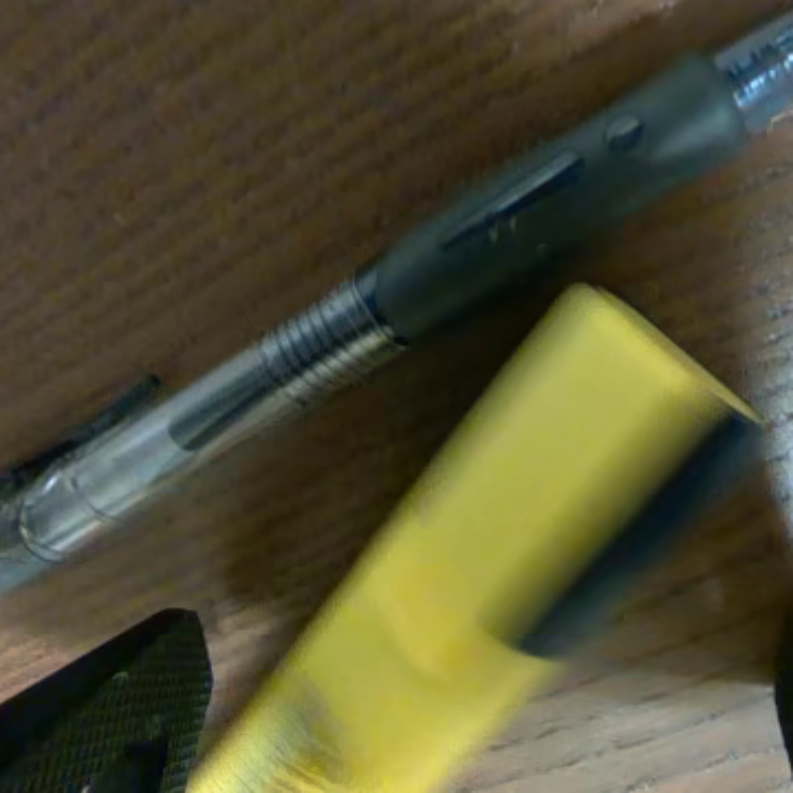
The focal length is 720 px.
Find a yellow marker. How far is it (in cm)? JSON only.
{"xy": [606, 432], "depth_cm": 7.1}
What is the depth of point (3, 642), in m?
0.11
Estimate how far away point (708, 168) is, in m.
0.08
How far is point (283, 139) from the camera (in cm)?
8.1
